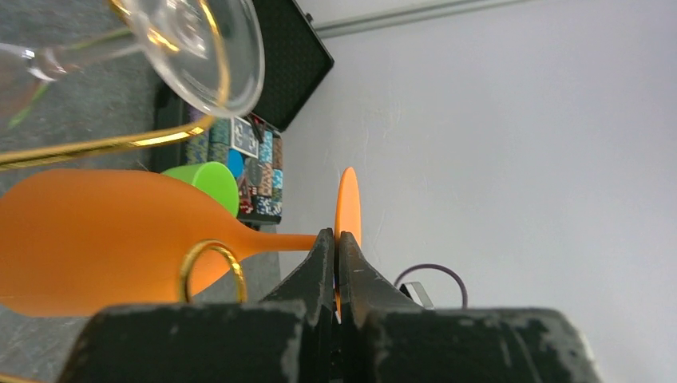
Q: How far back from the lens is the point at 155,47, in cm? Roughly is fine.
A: Around 10 centimetres
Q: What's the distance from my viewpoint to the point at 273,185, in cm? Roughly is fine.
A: Around 74 centimetres
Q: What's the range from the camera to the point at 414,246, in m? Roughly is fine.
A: Around 0.83 metres
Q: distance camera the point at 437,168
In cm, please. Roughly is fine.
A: Around 80 centimetres
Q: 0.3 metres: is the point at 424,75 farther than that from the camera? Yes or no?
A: Yes
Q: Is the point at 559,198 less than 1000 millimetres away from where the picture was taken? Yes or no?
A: Yes
